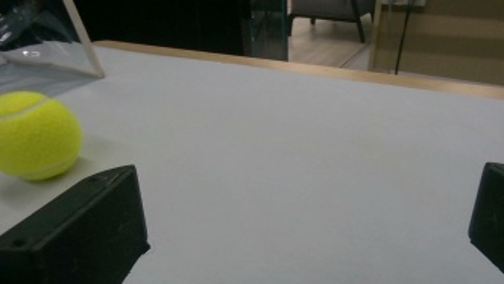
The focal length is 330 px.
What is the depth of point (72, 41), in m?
0.445
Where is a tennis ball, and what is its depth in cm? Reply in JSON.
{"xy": [28, 135], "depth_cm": 22.9}
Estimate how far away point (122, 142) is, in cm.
31.3
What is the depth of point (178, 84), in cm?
42.9
